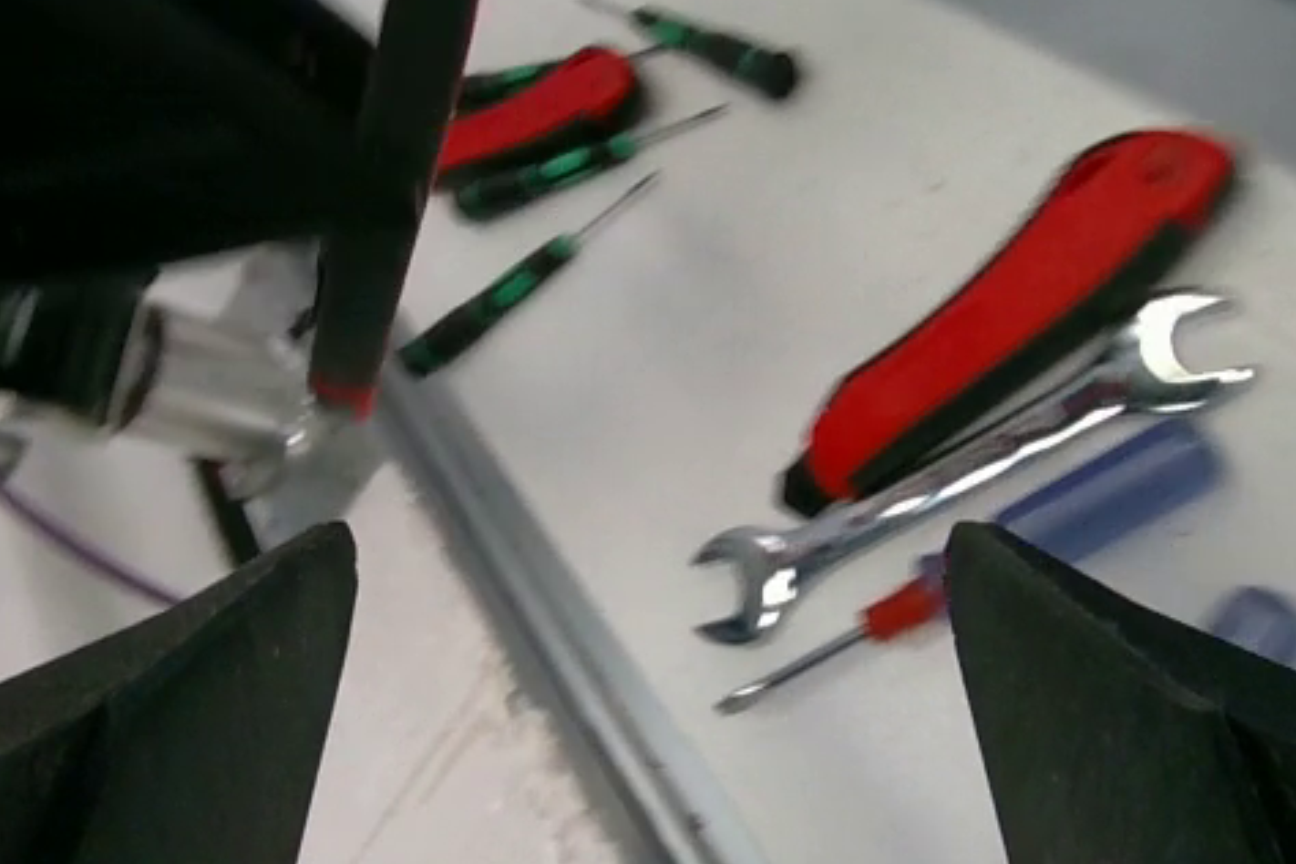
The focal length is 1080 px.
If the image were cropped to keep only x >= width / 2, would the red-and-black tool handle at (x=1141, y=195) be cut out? No
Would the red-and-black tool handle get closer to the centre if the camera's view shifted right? Yes
